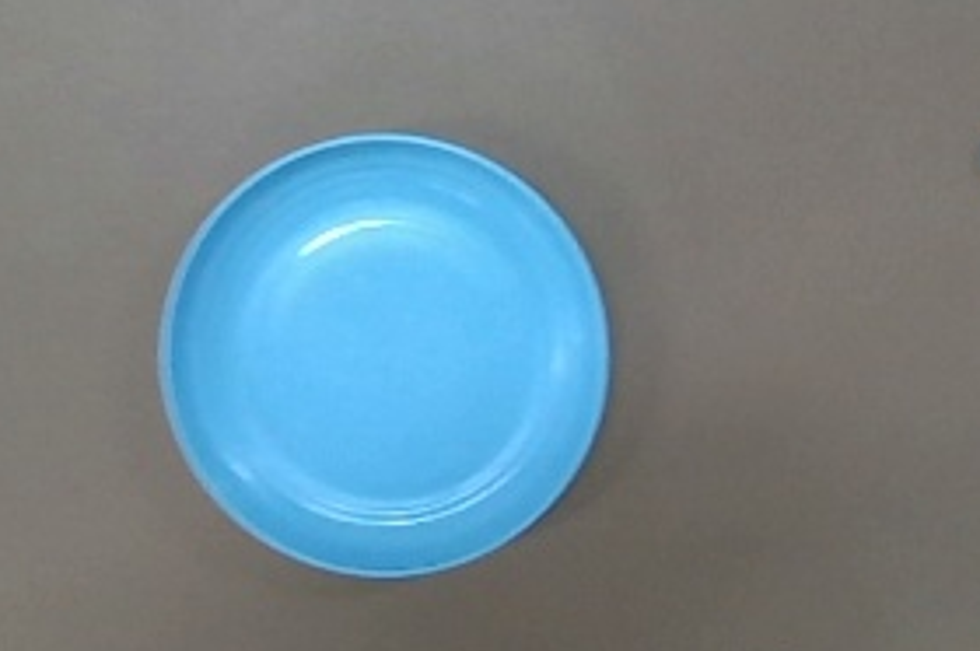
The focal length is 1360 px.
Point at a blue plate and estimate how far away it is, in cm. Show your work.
Position in the image: (383, 327)
Opposite edges: (162, 355), (607, 355)
Size in the image = 607 − 162 = 445 px
Real size ≈ 19.7 cm
Depth = focal length × real size / size in the image = 1360 × 19.7 / 445 = 60.2 cm
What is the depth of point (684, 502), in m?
0.62
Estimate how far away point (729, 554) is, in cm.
62.4
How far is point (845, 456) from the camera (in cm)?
62.2
